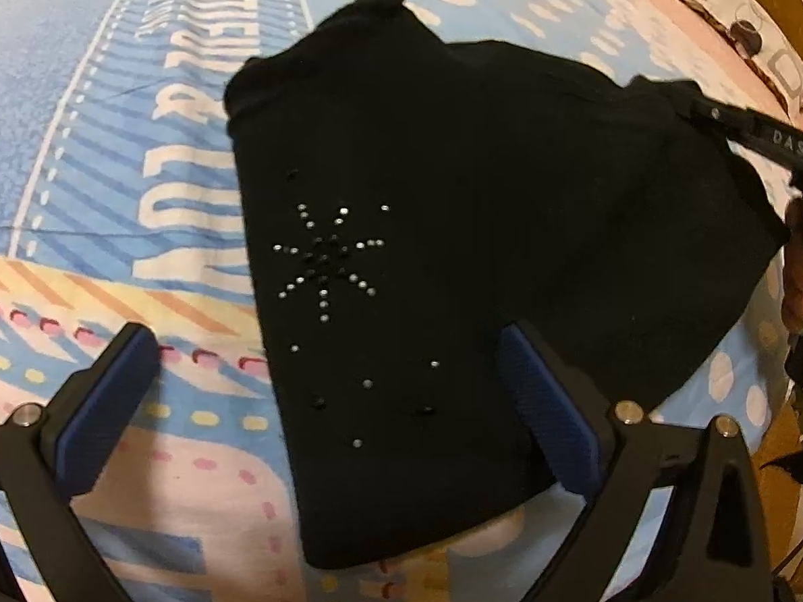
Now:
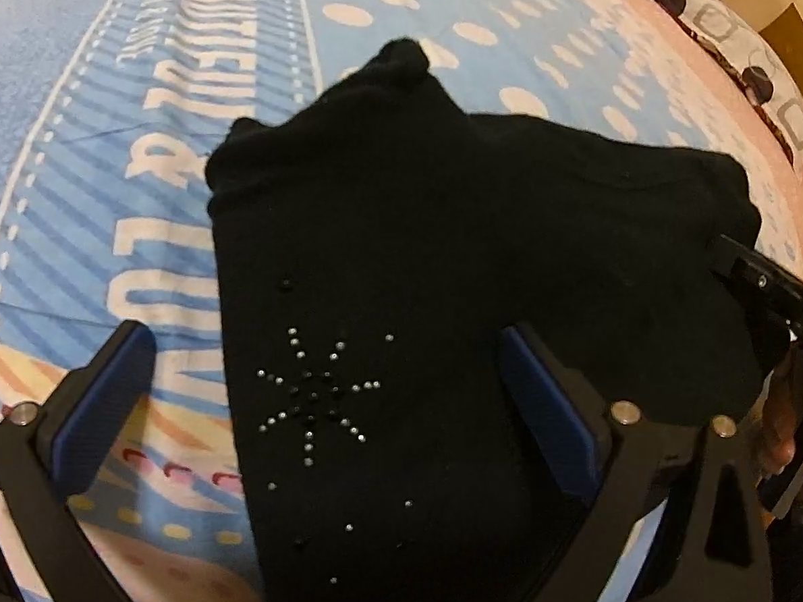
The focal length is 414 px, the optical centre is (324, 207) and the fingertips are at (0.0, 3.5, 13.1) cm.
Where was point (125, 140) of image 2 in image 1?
[150, 92]
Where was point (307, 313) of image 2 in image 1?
[315, 198]
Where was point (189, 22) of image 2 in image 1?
[196, 2]
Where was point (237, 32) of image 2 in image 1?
[240, 7]
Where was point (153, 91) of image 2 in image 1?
[171, 54]
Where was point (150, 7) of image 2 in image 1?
out of view
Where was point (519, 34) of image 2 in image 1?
out of view
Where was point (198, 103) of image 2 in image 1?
[211, 62]
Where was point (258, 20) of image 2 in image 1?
out of view
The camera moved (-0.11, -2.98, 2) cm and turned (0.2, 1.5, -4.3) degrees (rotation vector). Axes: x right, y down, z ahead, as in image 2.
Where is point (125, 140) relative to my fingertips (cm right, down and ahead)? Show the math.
Match in image 1: (150, 92)
Lens distortion: too large to triangulate
Estimated depth ≈ 14.4 cm
Right of the camera ≈ -7.6 cm
Down from the camera ≈ -2.6 cm
From the fingertips = (right, down, depth) - fingertips = (-7.6, -2.6, 14.4) - (0.0, 3.5, 13.1) = (-7.6, -6.1, 1.3) cm
Between the fingers? no
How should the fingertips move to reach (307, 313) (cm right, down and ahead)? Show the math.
Match in image 1: (315, 198)
Lens distortion: small
Without the rotation = (315, 198) rotated by (-0.2, -1.5, 4.3) degrees = (305, 198)
Parallax in y = 198 - 313 = -115 px
Pixels from centre = 198 - 207 = -9 px
Depth = (focal length × move down - pixels from centre × move ahead) / parallax = (414 × (-2.98) - (-9) × 2) / (-115) = (-1233.72 - (-18)) / (-115) = -1215.72 / (-115) = 10.6 cm
Right of the camera = (x - centre x) × depth / focal length = (307 - 324) × 10.6 / 414 = -0.4 cm
Down from the camera = (y - centre y) × depth / focal length = (313 - 207) × 10.6 / 414 = 2.7 cm
From the fingertips = (right, down, depth) - fingertips = (-0.4, 2.7, 10.6) - (0.0, 3.5, 13.1) = (-0.4, -0.8, -2.5) cm
Between the fingers? maybe
